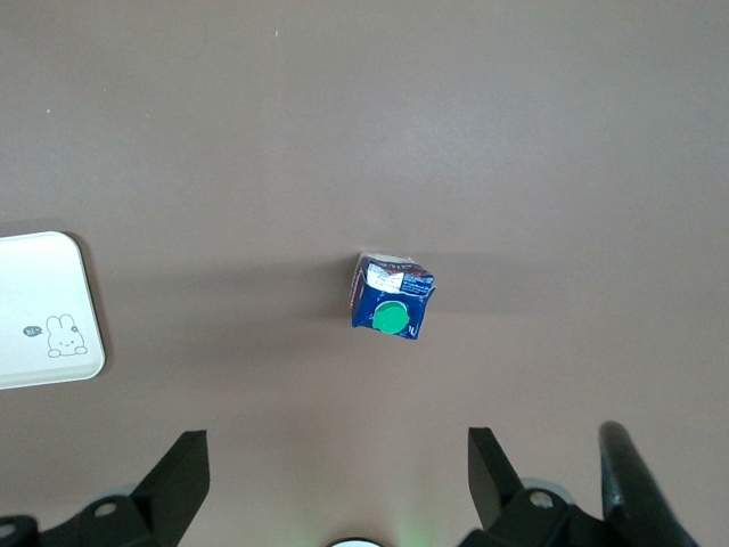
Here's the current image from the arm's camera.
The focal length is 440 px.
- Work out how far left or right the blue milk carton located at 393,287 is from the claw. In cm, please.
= right: 3.8
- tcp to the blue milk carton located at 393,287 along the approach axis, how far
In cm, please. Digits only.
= 25.4
